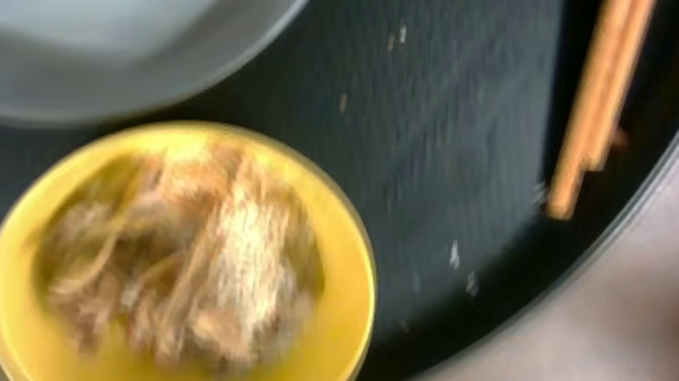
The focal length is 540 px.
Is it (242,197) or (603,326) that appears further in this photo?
(603,326)

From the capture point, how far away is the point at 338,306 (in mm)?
201

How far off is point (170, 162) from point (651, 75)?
18.3cm

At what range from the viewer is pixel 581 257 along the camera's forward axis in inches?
8.87

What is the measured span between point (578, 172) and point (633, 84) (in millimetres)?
39

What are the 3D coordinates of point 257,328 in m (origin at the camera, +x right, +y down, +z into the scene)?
(-0.031, 0.052, 0.197)

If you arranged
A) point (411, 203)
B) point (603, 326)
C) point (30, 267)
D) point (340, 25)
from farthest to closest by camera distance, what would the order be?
point (603, 326) → point (411, 203) → point (340, 25) → point (30, 267)

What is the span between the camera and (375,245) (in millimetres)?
223

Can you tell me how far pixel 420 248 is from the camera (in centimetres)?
22.8

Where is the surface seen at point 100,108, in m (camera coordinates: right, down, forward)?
(-0.076, -0.026, 0.167)

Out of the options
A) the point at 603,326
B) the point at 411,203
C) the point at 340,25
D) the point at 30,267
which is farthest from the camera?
the point at 603,326

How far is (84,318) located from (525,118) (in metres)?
0.179

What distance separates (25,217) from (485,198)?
0.170 m

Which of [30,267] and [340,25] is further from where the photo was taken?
[340,25]

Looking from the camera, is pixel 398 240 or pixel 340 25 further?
pixel 398 240

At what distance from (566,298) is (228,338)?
0.521 ft

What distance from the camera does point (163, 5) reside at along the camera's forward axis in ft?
0.573

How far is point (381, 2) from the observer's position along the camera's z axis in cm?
19.2

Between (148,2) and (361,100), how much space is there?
0.080m

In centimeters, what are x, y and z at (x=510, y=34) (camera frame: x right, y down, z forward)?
(6.1, -5.6, 20.6)

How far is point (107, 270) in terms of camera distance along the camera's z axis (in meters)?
0.175

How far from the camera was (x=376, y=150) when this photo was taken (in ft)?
0.688

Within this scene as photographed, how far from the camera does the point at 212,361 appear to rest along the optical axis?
7.98 inches
